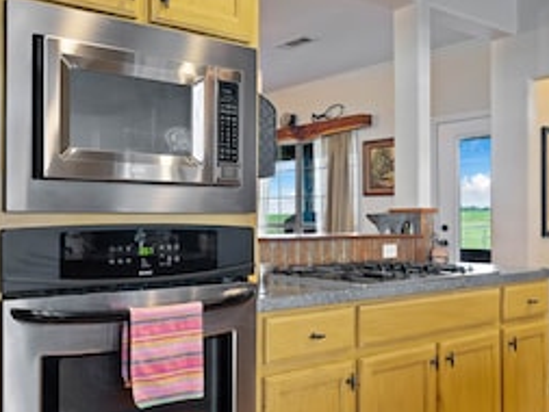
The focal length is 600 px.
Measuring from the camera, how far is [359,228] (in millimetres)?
6506

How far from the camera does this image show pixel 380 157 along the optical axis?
6.21 m

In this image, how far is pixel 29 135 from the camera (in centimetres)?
124

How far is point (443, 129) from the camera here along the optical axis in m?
5.74

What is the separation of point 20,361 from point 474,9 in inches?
140

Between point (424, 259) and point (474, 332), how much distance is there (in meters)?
0.92

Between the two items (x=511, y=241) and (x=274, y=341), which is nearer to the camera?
(x=274, y=341)

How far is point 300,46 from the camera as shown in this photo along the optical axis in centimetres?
535

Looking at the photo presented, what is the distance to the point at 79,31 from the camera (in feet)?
4.37

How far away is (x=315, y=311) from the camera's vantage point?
1966mm

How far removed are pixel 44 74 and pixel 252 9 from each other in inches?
28.8

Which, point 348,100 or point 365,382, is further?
point 348,100

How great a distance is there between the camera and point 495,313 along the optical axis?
2.75 meters

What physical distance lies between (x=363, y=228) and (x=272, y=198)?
126cm

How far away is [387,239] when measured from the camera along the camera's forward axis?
11.1 ft

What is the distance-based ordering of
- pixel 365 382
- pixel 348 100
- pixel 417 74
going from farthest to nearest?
pixel 348 100 → pixel 417 74 → pixel 365 382

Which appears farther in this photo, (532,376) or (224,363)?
(532,376)

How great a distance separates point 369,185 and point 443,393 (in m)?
3.94

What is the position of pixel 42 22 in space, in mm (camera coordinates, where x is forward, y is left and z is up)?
(1271, 518, 413)

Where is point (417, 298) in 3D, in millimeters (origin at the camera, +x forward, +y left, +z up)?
(2351, -474, -331)

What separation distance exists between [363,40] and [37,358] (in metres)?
4.55

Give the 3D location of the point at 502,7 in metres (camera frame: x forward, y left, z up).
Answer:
(4.24, -1.32, 1.22)

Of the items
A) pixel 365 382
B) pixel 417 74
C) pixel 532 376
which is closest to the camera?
pixel 365 382
